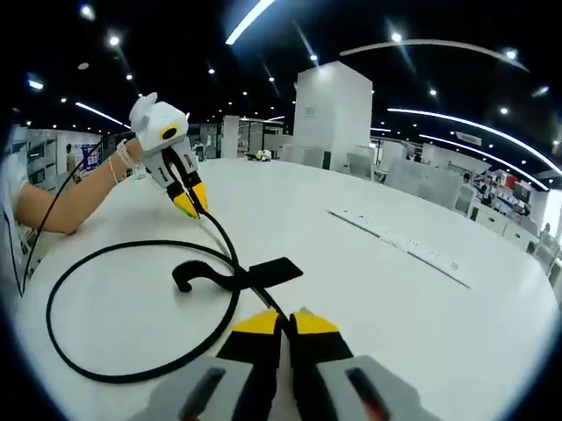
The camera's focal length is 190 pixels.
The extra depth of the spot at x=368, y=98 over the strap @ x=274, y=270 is 2433 millimetres.
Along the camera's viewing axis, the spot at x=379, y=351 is 95 millimetres out.
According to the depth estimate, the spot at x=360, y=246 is 238 millimetres from the camera.
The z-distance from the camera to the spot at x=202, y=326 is 109 millimetres.
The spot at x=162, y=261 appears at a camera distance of 169 millimetres.
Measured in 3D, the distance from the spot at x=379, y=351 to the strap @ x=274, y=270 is 123 millimetres.
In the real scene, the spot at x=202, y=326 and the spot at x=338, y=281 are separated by 129 millimetres, point to point.
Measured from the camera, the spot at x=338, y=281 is 171 millimetres away.
